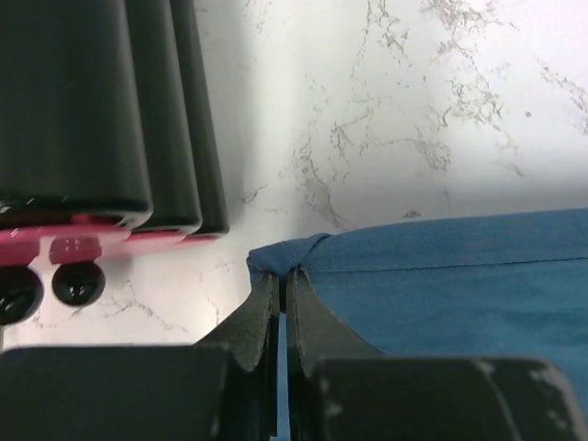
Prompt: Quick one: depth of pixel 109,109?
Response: 0.125 m.

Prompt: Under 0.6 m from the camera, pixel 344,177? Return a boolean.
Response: True

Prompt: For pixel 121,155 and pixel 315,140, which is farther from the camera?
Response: Pixel 315,140.

